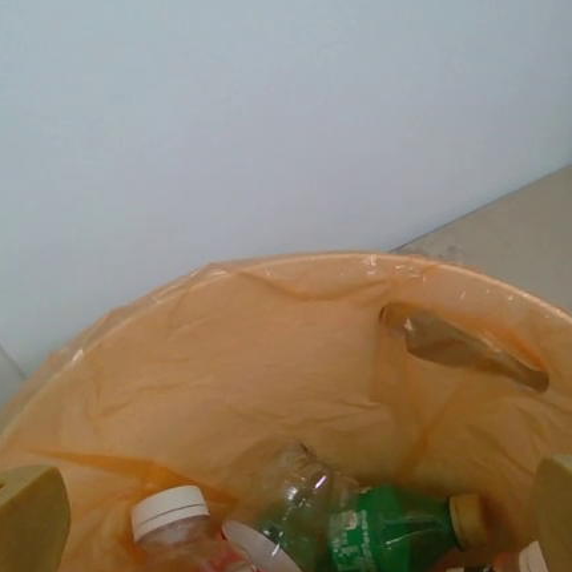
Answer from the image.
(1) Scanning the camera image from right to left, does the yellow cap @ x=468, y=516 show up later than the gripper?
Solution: no
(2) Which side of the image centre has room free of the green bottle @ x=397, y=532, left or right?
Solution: left
